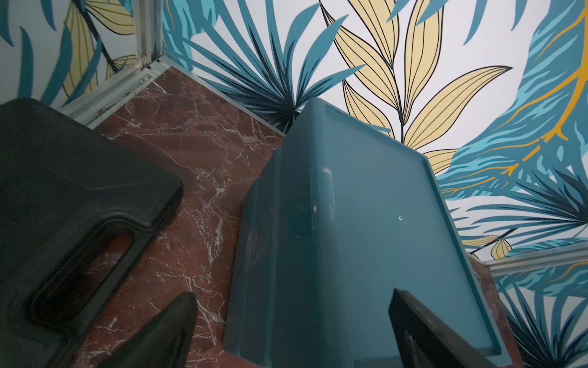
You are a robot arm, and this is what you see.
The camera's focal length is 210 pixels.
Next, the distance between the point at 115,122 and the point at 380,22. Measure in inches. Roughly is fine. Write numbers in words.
eighteen inches
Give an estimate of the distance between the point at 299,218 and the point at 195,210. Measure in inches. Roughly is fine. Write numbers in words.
nine inches
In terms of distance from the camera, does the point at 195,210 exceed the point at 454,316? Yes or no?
yes
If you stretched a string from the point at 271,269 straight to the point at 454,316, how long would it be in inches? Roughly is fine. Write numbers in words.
six inches
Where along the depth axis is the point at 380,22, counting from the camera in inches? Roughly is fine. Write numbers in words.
thirteen inches
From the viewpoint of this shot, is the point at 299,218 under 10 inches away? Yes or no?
yes
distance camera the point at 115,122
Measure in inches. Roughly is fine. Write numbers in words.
twelve inches
